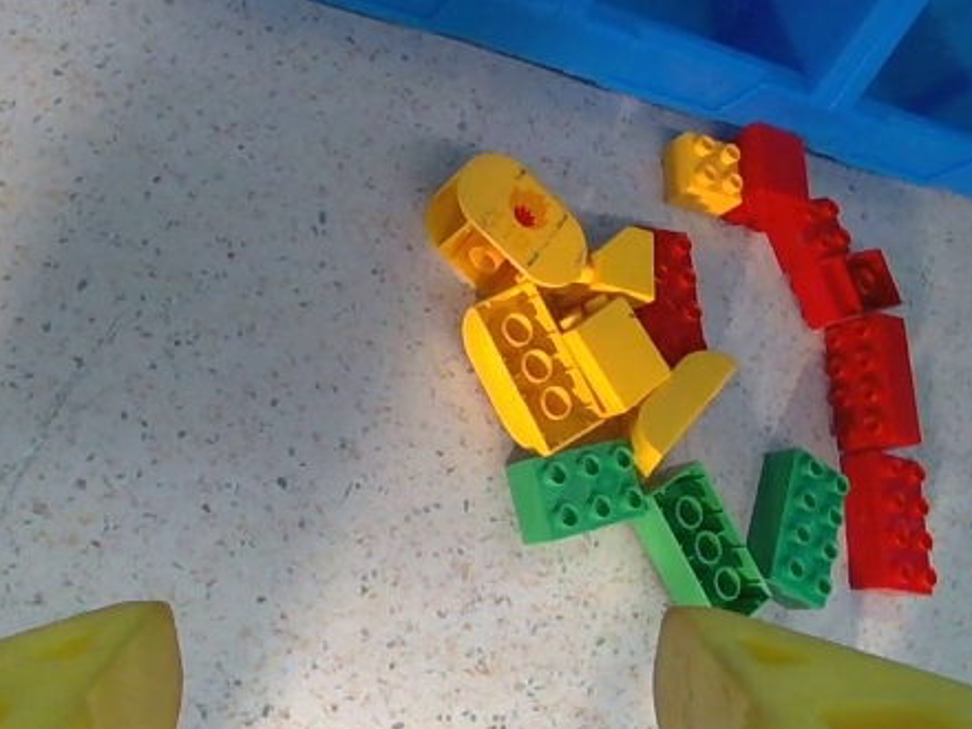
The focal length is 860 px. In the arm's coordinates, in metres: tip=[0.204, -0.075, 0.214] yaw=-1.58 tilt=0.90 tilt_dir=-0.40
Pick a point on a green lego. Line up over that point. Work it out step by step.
Green lego: pixel (798, 502)
Where the gripper would land: (134, 635)
Error right in the image ~ 0.269 m
Error up in the image ~ 0.056 m
Image right, in the arm's axes = (cos(yaw), sin(yaw)) = (cos(-1.58), sin(-1.58)) = (-0.009, -1.000)
Image up, in the arm's axes = (-sin(yaw), cos(yaw)) = (1.000, -0.009)
Move = error right * image right + error up * image up = 0.269 * (-0.009, -1.000) + 0.056 * (1.000, -0.009) = (0.054, -0.270) m
New position = tip + move = (0.204, -0.075) + (0.054, -0.270) = (0.258, -0.345) m
Length of the move = sqrt(0.054**2 + (-0.270)**2) = 0.275 m
Lined up before the move (within 0.02 m)? 0.275 >= 0.02, so no
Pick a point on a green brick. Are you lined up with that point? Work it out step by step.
Green brick: pixel (696, 522)
Where the gripper would land: (134, 635)
Error right in the image ~ 0.212 m
Error up in the image ~ 0.045 m
Image right, in the arm's axes = (cos(yaw), sin(yaw)) = (cos(-1.58), sin(-1.58)) = (-0.009, -1.000)
Image up, in the arm's axes = (-sin(yaw), cos(yaw)) = (1.000, -0.009)
Move = error right * image right + error up * image up = 0.212 * (-0.009, -1.000) + 0.045 * (1.000, -0.009) = (0.043, -0.212) m
New position = tip + move = (0.204, -0.075) + (0.043, -0.212) = (0.247, -0.287) m
Length of the move = sqrt(0.043**2 + (-0.212)**2) = 0.216 m
Lined up (within 0.02 m)? 0.216 >= 0.02, so no
